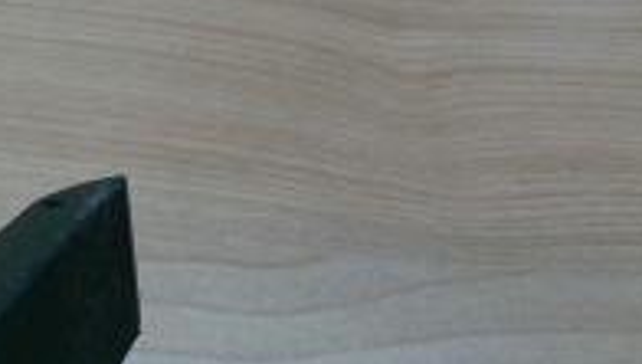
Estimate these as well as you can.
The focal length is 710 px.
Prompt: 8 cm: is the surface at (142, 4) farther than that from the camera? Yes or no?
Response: Yes.

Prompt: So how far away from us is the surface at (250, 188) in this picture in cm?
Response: 15.2

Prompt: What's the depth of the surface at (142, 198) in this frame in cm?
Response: 15.1

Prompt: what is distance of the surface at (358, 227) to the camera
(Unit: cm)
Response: 14.9

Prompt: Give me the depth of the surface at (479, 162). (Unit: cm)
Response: 15.7

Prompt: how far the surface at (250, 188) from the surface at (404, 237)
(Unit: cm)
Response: 3.4

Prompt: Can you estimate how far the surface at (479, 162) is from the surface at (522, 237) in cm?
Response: 2.0

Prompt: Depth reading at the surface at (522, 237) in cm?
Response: 14.8

